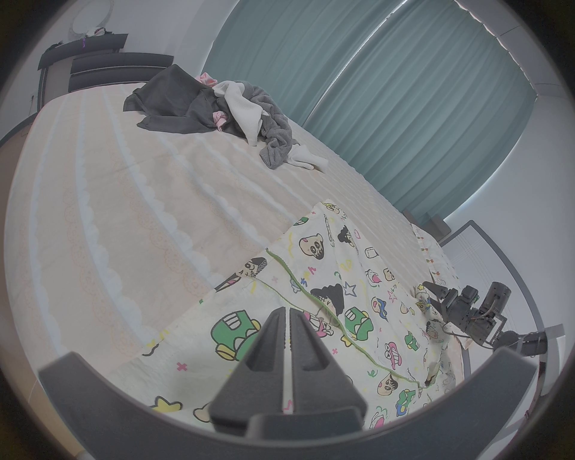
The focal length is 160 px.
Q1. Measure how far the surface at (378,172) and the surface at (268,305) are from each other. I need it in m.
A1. ~1.51 metres

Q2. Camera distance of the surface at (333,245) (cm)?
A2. 26 centimetres, roughly.

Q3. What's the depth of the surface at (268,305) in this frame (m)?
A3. 0.14 metres.

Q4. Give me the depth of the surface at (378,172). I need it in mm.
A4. 1237 millimetres, roughly.

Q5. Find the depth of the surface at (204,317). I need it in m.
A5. Approximately 0.11 metres.

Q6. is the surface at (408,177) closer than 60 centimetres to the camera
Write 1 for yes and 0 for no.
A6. 0

